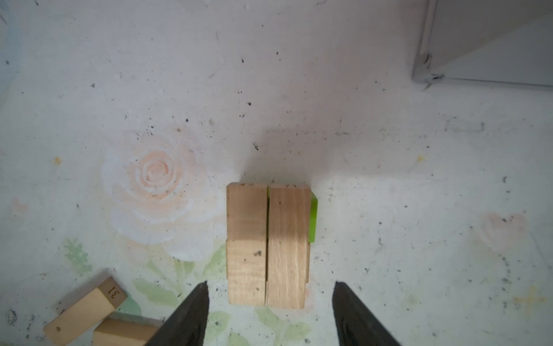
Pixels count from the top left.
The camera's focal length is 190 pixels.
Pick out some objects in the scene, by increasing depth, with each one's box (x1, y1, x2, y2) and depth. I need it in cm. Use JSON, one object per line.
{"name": "wooden block", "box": [267, 185, 311, 309], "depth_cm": 11.7}
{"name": "wooden block", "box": [226, 183, 268, 306], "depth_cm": 11.8}
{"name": "wooden block", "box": [43, 277, 127, 346], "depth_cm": 17.0}

